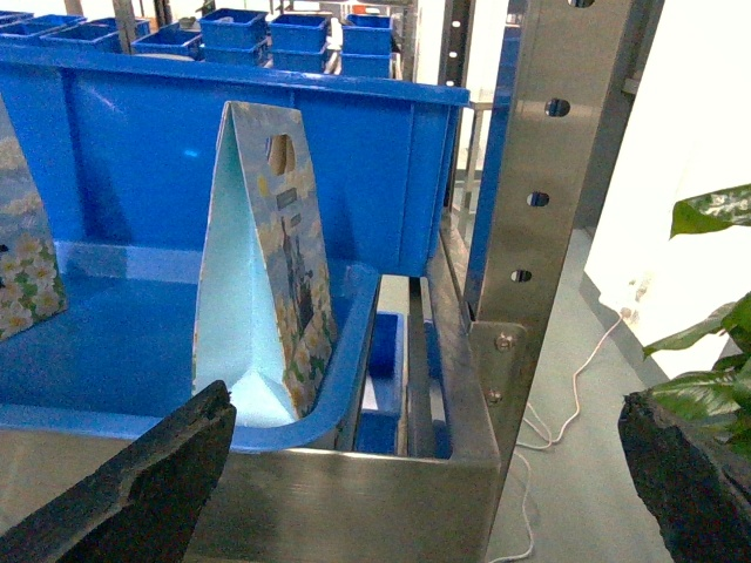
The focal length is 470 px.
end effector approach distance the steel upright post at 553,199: 18.4 cm.
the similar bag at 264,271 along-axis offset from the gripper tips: 12.6 cm.
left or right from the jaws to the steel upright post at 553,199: Right.
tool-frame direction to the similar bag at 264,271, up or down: Down.
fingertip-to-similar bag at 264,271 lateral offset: 6.9 cm left.
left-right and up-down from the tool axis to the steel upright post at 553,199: 8.5 cm right; 2.0 cm down.
